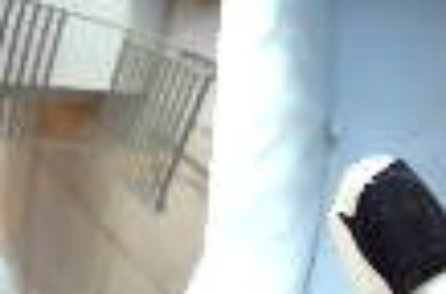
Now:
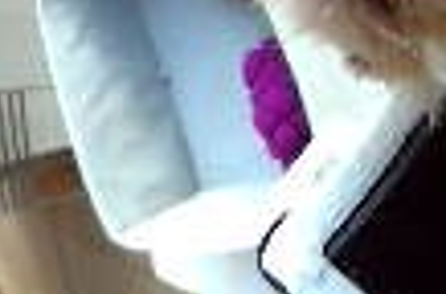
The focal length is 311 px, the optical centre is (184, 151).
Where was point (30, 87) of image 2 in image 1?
[76, 12]
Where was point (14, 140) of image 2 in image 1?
[35, 63]
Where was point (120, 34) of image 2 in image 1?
[313, 51]
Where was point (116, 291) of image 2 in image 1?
[78, 251]
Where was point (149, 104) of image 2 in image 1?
[308, 175]
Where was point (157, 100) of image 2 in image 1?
[315, 170]
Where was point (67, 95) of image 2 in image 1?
[230, 142]
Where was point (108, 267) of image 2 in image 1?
[81, 227]
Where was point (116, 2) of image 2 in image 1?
out of view
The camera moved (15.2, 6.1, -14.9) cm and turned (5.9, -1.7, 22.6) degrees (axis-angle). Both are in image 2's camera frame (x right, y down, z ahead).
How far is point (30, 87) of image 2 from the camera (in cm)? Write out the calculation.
Same point in image 1: (76, 12)
Lens distortion: too large to triangulate
Depth ≈ 128.8 cm
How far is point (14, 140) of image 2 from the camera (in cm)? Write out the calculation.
Same point in image 1: (35, 63)
Lens distortion: too large to triangulate
Depth ≈ 119.3 cm
